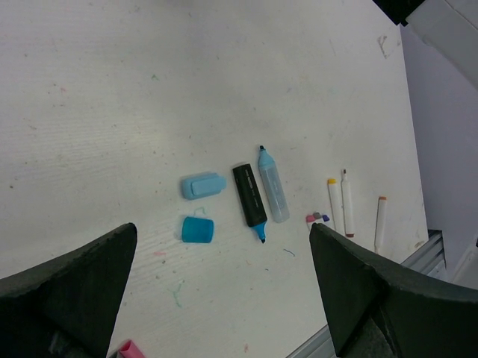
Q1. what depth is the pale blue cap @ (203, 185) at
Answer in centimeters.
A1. 30.7

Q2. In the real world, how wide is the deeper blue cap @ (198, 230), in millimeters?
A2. 34

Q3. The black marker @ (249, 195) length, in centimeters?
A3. 10.1

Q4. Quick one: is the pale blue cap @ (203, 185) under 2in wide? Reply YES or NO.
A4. YES

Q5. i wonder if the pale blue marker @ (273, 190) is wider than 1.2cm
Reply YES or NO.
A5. YES

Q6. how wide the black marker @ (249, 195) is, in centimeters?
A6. 2.5

